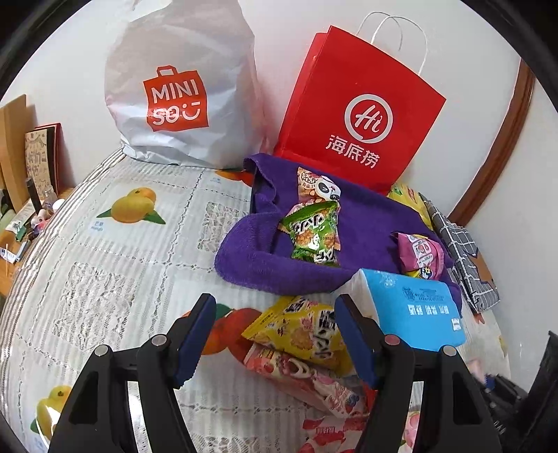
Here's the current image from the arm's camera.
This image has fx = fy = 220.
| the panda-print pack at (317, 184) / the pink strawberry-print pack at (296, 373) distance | 19.8 centimeters |
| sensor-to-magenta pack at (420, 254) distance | 23.3 centimeters |
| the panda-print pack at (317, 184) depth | 24.1 centimeters |
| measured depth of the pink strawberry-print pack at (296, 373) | 12.8 centimeters |
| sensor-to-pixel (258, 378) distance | 13.9 centimeters |
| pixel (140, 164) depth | 26.5 centimeters |
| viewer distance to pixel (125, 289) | 14.7 centimeters |
